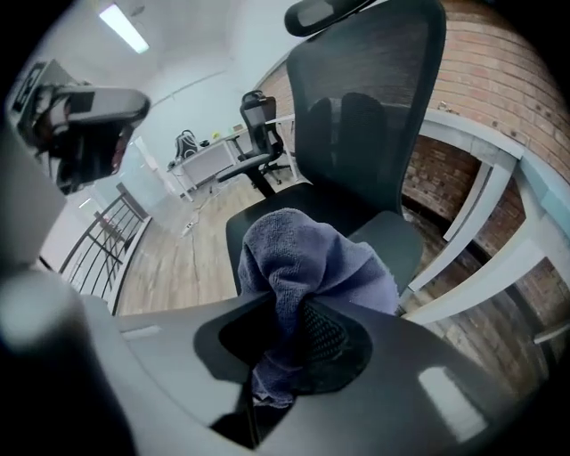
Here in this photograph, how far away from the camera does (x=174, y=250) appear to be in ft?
4.714

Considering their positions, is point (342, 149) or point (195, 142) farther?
point (195, 142)

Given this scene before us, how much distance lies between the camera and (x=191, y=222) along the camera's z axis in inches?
69.81

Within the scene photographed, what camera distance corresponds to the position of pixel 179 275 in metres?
1.122

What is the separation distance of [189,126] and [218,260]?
9.899 feet

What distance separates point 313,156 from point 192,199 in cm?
284.5

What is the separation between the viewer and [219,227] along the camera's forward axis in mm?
1456

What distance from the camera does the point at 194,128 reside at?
2.161 m

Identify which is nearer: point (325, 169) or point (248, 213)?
point (325, 169)

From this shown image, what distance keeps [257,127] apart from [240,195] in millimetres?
919

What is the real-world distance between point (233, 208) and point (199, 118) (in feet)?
7.932

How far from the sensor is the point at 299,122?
43.2 cm

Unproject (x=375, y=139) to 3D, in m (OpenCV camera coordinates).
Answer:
(0.190, -0.192, 0.230)

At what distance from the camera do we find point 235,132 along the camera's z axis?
7.820 feet

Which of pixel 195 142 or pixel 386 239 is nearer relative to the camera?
pixel 386 239

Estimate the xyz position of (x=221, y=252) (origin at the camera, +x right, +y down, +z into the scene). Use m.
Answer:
(-0.615, 0.227, 1.174)

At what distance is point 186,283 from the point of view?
3.373ft

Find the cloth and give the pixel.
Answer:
(307, 263)
